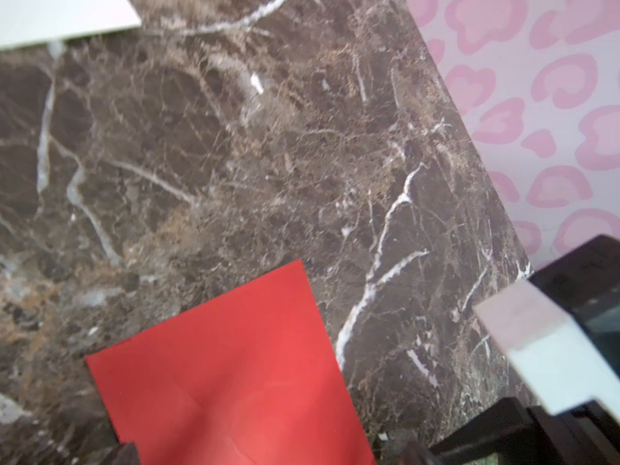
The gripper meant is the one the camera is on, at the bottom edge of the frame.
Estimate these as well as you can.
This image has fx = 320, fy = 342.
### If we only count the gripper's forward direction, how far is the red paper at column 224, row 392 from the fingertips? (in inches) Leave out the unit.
1.6

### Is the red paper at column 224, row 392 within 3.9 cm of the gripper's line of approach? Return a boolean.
true

